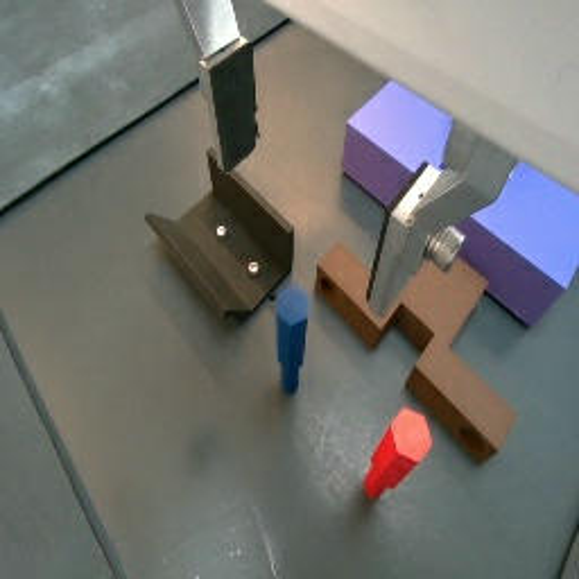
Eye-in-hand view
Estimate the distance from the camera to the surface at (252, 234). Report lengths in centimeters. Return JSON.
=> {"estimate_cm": 37}
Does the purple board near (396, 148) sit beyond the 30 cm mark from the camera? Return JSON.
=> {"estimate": true}
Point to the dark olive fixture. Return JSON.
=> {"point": [229, 247]}
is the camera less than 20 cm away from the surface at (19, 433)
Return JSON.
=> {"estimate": false}
